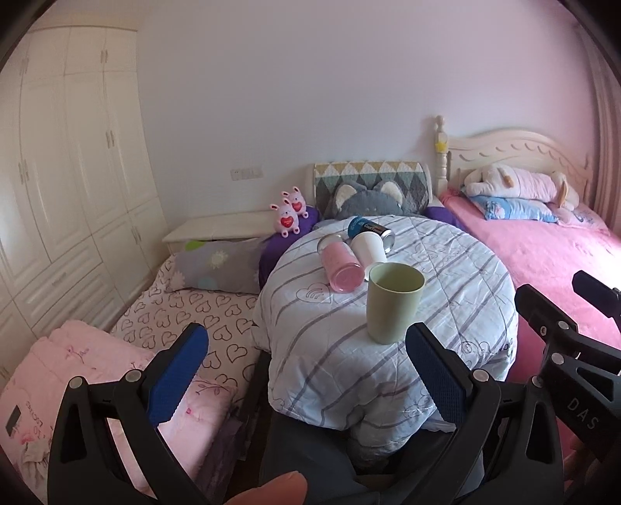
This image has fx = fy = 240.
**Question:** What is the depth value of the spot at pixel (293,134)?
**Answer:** 143.1 centimeters

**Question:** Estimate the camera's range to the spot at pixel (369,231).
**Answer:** 55.8 centimeters

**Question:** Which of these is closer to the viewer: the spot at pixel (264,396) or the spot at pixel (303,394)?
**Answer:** The spot at pixel (303,394)

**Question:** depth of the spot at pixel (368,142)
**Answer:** 135.5 centimeters

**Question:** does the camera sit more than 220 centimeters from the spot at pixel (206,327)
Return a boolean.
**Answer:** False

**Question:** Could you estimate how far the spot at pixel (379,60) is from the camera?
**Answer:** 105.1 centimeters

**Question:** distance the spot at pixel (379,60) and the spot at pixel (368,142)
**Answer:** 57.3 centimeters

